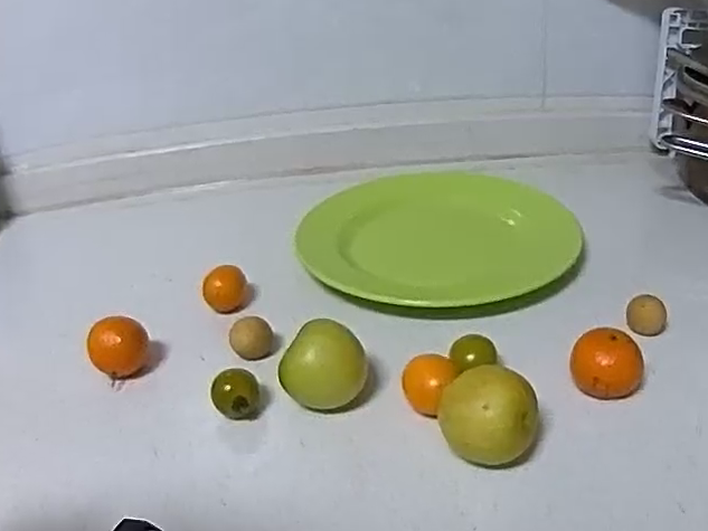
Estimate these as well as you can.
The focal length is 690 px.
The yellow-green round fruit near (489, 415) stays where it is. Does the smaller orange near (606, 363) need to be moved left or right to reach it?
Left

Is the smaller orange near (606, 363) narrow enough to fit between gripper fingers opened all the way to 0.7 in?
No

Is the gripper opening of 0.9 in wide enough to fit around the yellow-green round fruit near (489, 415)?
No

